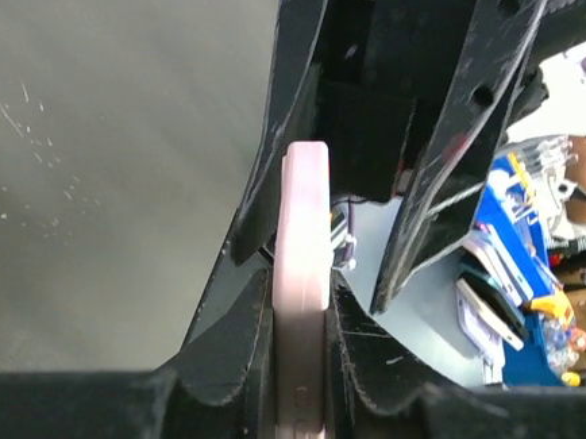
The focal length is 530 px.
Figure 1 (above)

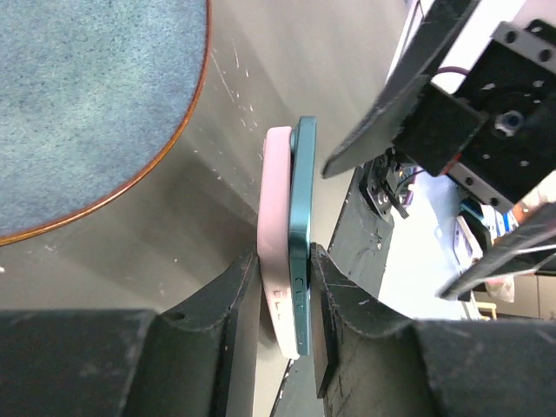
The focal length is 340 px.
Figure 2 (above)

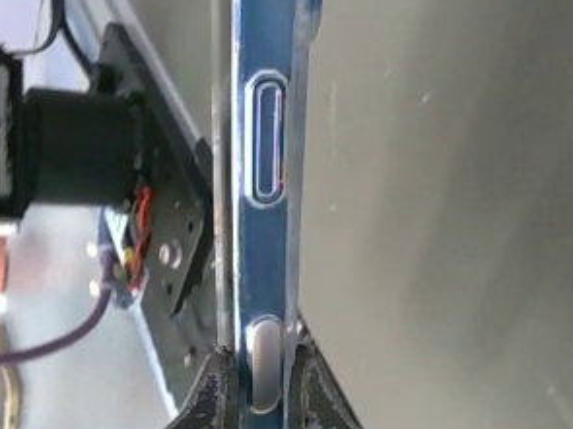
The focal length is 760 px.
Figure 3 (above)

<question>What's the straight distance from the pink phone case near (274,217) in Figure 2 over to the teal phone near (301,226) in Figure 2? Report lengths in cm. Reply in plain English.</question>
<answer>Between the pink phone case near (274,217) in Figure 2 and the teal phone near (301,226) in Figure 2, the distance is 1.1 centimeters.</answer>
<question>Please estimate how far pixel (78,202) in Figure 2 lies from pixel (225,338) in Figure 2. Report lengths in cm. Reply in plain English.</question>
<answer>The distance separating pixel (78,202) in Figure 2 and pixel (225,338) in Figure 2 is roughly 8.1 centimeters.</answer>
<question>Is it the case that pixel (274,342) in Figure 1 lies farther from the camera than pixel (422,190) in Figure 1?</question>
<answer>No</answer>
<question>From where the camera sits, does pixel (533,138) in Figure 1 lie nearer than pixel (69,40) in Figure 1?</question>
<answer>No</answer>
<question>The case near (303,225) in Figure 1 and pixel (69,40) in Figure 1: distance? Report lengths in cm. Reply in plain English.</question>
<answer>As the crow flies, the case near (303,225) in Figure 1 to pixel (69,40) in Figure 1 is 29.8 centimeters.</answer>
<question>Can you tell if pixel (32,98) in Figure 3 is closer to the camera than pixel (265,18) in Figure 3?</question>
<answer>No</answer>
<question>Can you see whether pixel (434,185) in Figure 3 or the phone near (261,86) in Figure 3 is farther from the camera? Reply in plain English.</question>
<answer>In terms of distance to the camera, between pixel (434,185) in Figure 3 and the phone near (261,86) in Figure 3 the larger belongs to pixel (434,185) in Figure 3.</answer>
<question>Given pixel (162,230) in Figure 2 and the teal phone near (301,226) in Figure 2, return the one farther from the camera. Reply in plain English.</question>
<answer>Between the teal phone near (301,226) in Figure 2 and pixel (162,230) in Figure 2, the one that lies farther from the camera is pixel (162,230) in Figure 2.</answer>
